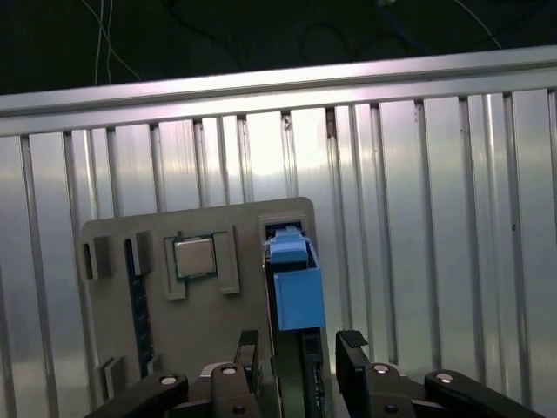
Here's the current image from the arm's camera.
**Question:** Compute the norm of the vector from the grey holder tray at (200, 331) to the hard drive at (295, 292). In mm, please. Return JSON.
**Answer:** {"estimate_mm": 185}

**Question:** Depth ordering question: the surface at (370, 48) in front of the grey holder tray at (200, 331) relative to the camera? Return JSON.
**Answer:** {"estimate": false}

**Question:** If I drew a straight line from the CPU chip at (195, 259) to the surface at (370, 48), how long would it be (mm)? Return JSON.
**Answer:** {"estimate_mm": 1082}

**Question:** For this image, is the camera closer to the surface at (31, 289) or not, when compared with the hard drive at (295, 292)? Return JSON.
**Answer:** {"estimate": false}

**Question:** Range to the surface at (479, 285) (mm)? Return JSON.
**Answer:** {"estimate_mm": 314}

**Question:** what is distance of the CPU chip at (195, 259) to the camera
In mm, please. Return JSON.
**Answer:** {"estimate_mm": 296}

**Question:** I want to know how far the surface at (403, 61) is from the camera. In mm, please. Return JSON.
**Answer:** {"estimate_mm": 306}

**Question:** Of the surface at (261, 151) and the surface at (54, 27), which is a longer way from the camera? Return JSON.
**Answer:** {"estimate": "surface at (54, 27)"}

